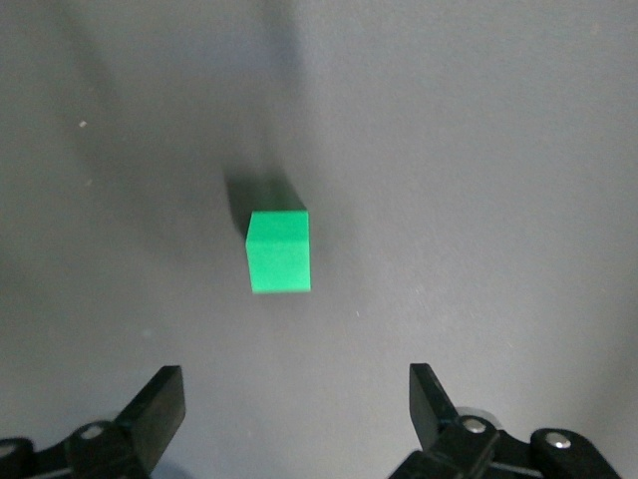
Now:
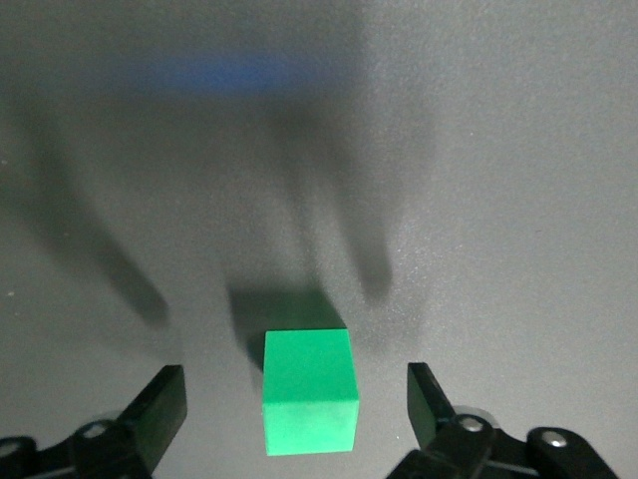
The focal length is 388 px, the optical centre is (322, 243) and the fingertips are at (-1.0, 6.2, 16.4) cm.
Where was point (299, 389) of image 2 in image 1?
[270, 236]
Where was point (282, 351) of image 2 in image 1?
[261, 221]
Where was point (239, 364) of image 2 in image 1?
[234, 238]
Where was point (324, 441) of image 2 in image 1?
[290, 280]
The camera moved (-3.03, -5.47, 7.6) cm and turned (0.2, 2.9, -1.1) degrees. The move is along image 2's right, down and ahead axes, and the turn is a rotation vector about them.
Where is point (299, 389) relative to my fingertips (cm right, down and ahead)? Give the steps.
In image 1: (270, 236)
Lens distortion: small
Corrected for the turn = (270, 236) rotated by (-0.2, -2.9, 1.1) degrees = (250, 236)
Parallax in y = 236 − 389 = -153 px
Pixels from centre = 236 − 243 = -7 px
Depth = (focal length × move down − pixels from centre × move ahead) ÷ parallax = (388 × (-5.47) − (-7) × 7.6) ÷ (-153) = (-2122.36 − (-53.2)) ÷ (-153) = -2069.16 ÷ (-153) = 13.5 cm
Right of the camera = (x − centre x) × depth ÷ focal length = (299 − 322) × 13.5 ÷ 388 = -0.8 cm
Down from the camera = (y − centre y) × depth ÷ focal length = (389 − 243) × 13.5 ÷ 388 = 5.1 cm
Offset = (right, down, depth) − fingertips = (-0.8, 5.1, 13.5) − (-1.0, 6.2, 16.4) = (0.2, -1.1, -2.9) cm
Between the fingers? maybe
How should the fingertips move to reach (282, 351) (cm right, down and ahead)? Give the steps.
In image 1: (261, 221)
Lens distortion: small
Corrected for the turn = (261, 221) rotated by (-0.2, -2.9, 1.1) degrees = (241, 221)
Parallax in y = 221 − 351 = -130 px
Pixels from centre = 221 − 243 = -22 px
Depth = (focal length × move down − pixels from centre × move ahead) ÷ parallax = (388 × (-5.47) − (-22) × 7.6) ÷ (-130) = (-2122.36 − (-167.2)) ÷ (-130) = -1955.16 ÷ (-130) = 15.0 cm
Right of the camera = (x − centre x) × depth ÷ focal length = (282 − 322) × 15.0 ÷ 388 = -1.5 cm
Down from the camera = (y − centre y) × depth ÷ focal length = (351 − 243) × 15.0 ÷ 388 = 4.2 cm
Offset = (right, down, depth) − fingertips = (-1.5, 4.2, 15.0) − (-1.0, 6.2, 16.4) = (-0.5, -2.0, -1.4) cm
Between the fingers? no
